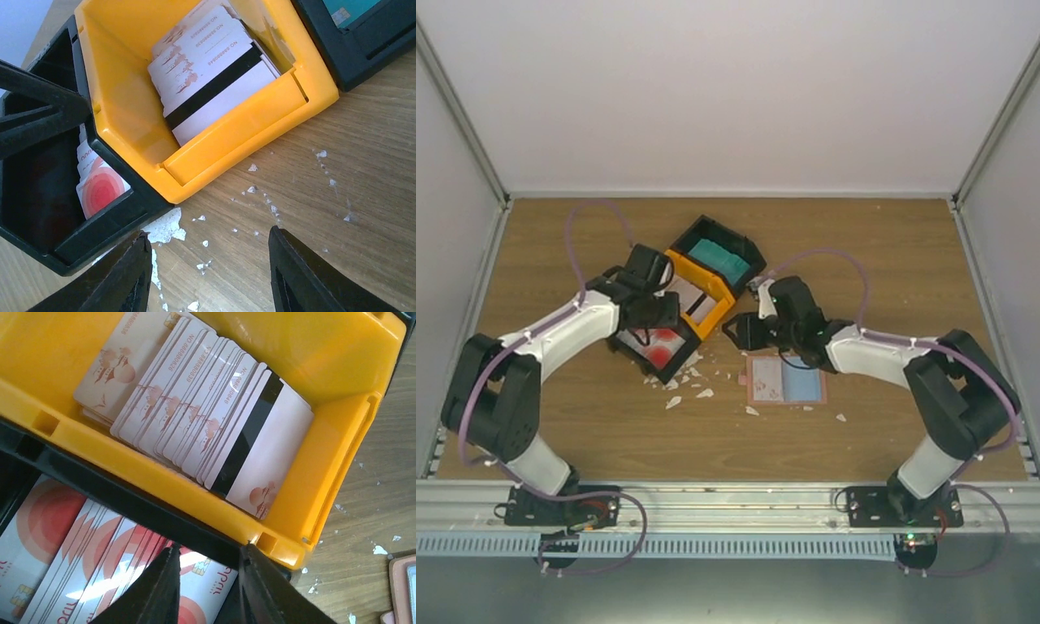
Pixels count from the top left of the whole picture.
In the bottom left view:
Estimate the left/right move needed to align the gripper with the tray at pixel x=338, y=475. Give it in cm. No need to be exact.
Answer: right by 8 cm
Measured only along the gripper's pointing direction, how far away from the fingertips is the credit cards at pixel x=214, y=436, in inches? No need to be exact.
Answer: 3 in
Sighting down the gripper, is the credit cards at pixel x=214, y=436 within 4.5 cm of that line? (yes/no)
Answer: yes
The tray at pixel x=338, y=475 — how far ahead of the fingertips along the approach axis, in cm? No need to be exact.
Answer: 6 cm
